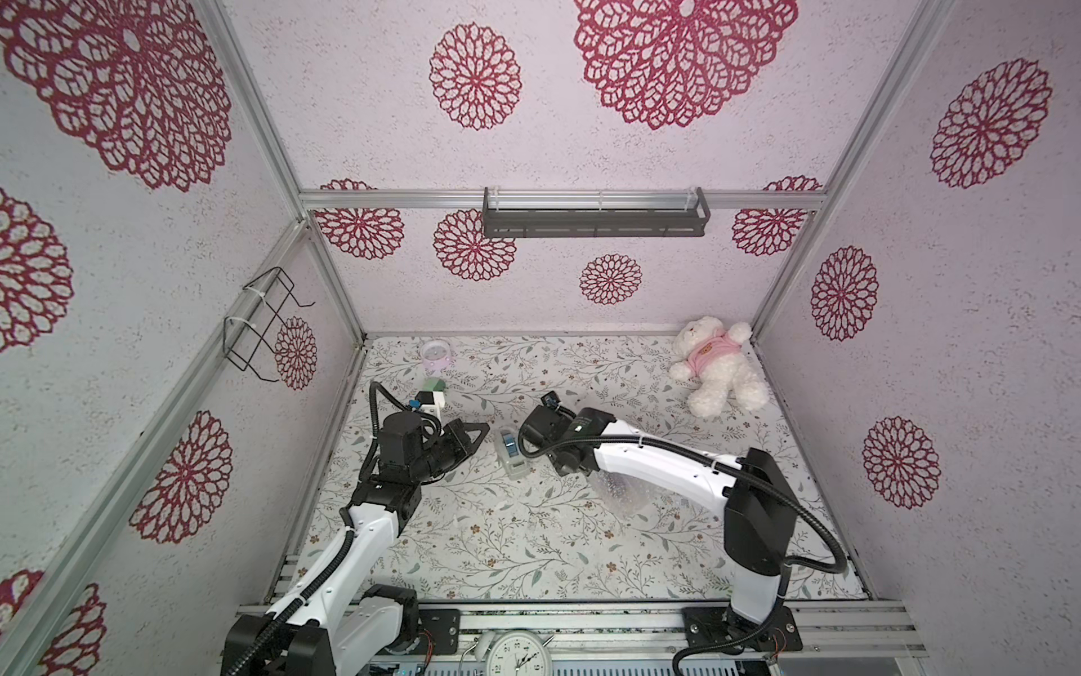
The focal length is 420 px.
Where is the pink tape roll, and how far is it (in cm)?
(438, 357), 115.1 cm
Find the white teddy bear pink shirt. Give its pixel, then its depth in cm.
(711, 355), 107.0 cm
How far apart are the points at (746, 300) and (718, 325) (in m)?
0.16
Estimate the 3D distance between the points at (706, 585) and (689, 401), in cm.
40.2
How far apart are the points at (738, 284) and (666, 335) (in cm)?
23.4
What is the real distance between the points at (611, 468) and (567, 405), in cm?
42.0
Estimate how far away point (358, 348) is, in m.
1.27
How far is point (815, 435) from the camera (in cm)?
103.6
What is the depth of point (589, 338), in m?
1.23
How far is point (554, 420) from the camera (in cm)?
66.4
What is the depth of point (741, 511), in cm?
44.7
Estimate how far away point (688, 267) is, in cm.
111.2
